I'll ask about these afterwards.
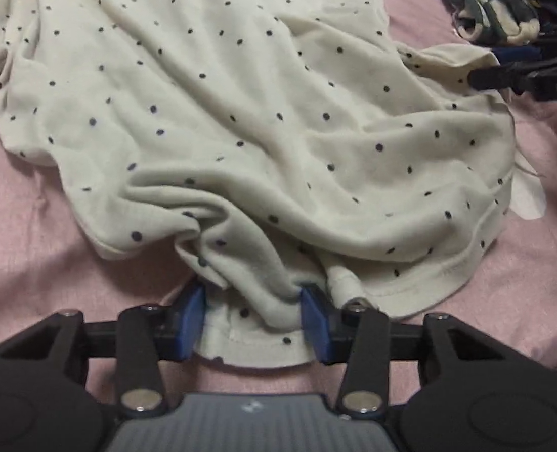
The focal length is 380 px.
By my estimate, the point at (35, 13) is 21 centimeters from the camera.
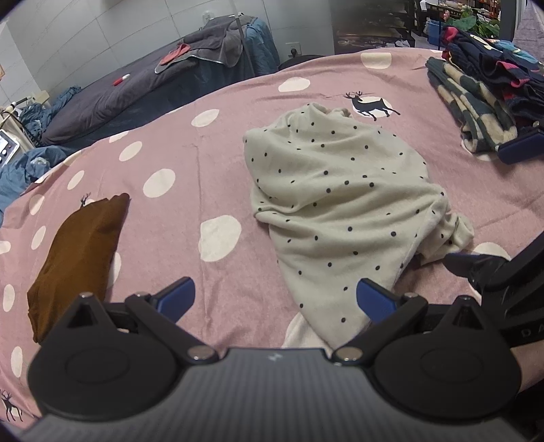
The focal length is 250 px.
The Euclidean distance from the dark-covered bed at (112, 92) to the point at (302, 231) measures 130 centimeters.
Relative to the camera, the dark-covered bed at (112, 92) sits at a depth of 97 centimeters.
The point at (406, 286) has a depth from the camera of 21 centimeters.
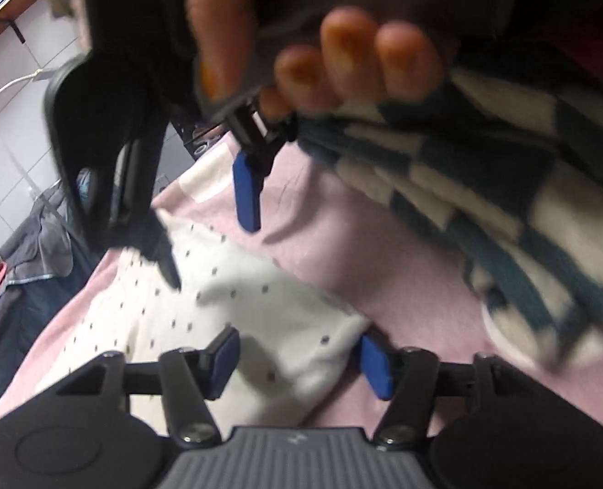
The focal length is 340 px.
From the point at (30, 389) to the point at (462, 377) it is 44 centimeters.
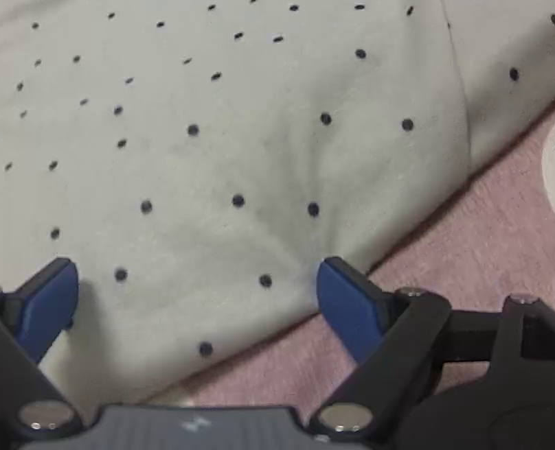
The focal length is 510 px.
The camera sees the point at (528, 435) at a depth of 6 centimeters.
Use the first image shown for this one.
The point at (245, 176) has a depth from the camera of 14 centimeters.
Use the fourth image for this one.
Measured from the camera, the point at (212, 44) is 21 centimeters away.
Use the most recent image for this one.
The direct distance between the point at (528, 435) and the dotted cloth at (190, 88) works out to 17 centimeters.
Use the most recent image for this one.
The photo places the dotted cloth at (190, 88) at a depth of 19 centimeters.
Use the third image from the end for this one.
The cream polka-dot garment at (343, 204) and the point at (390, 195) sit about 4 centimeters from each other.
